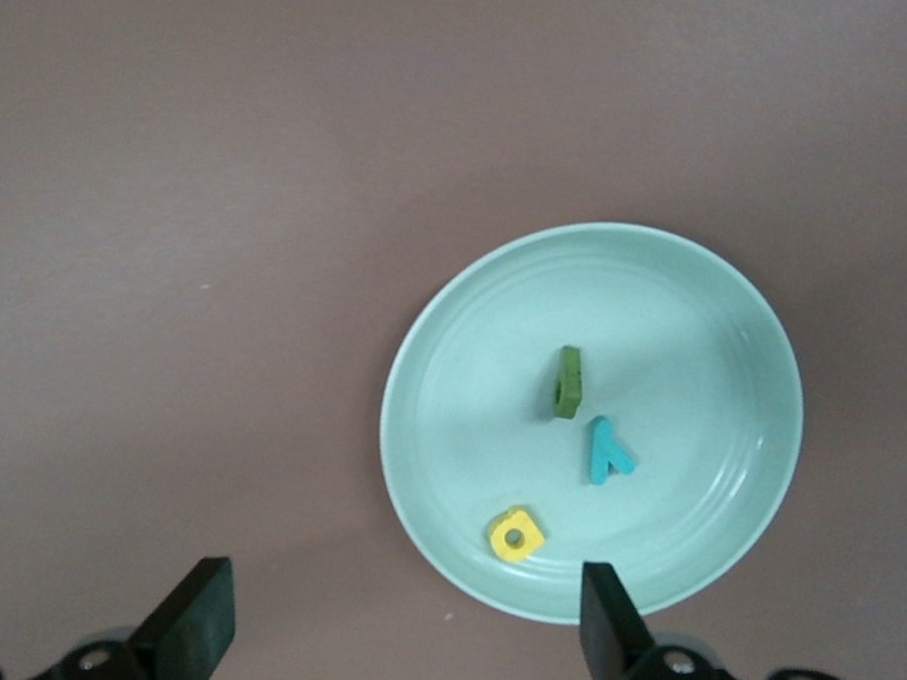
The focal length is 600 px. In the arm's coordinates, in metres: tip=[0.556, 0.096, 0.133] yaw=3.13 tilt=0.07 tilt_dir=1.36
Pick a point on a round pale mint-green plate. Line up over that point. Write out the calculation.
Round pale mint-green plate: at (449, 359)
Going straight down, the gripper lands at: (430, 431)
Gap right in the picture ≈ 0.010 m
Gap up in the picture ≈ 0.036 m
Picture right, in the arm's axes = (cos(yaw), sin(yaw)) = (cos(3.13), sin(3.13)) = (-1.000, 0.012)
Picture up, in the arm's axes = (-sin(yaw), cos(yaw)) = (-0.012, -1.000)
Move = gap right · picture right + gap up · picture up = 0.010 · (-1.000, 0.012) + 0.036 · (-0.012, -1.000) = (-0.010, -0.036) m
Target = tip + move = (0.556, 0.096) + (-0.010, -0.036) = (0.546, 0.060) m
Distance to move = √((-0.010)² + (-0.036)²) = 0.037 m
Lined up to begin with (within 0.02 m)? 0.037 ≥ 0.02, so no
